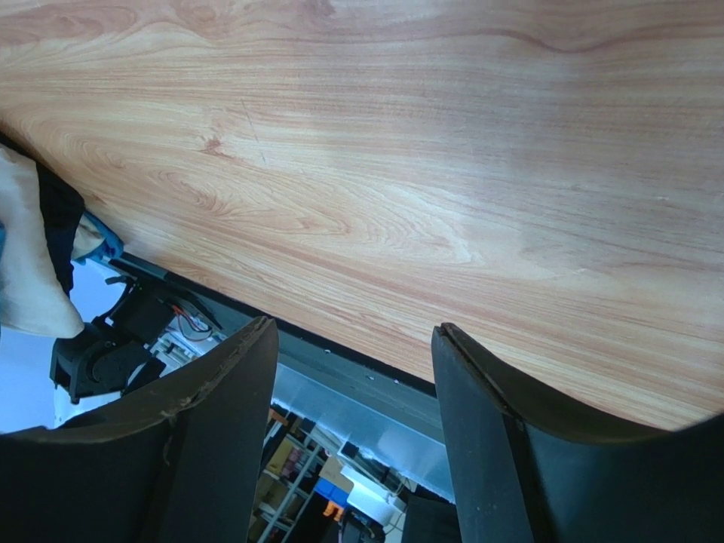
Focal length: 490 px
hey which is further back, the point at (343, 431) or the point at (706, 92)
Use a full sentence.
Measured from the camera, the farther of the point at (343, 431) and the point at (706, 92) is the point at (343, 431).

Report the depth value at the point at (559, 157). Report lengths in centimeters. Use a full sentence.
In this image, the depth of the point at (559, 157) is roughly 11.9 cm.

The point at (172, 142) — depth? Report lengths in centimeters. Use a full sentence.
The distance from the camera to the point at (172, 142) is 23.7 cm.

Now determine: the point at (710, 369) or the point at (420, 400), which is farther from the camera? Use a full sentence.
Between the point at (710, 369) and the point at (420, 400), the more distant from the lens is the point at (420, 400).

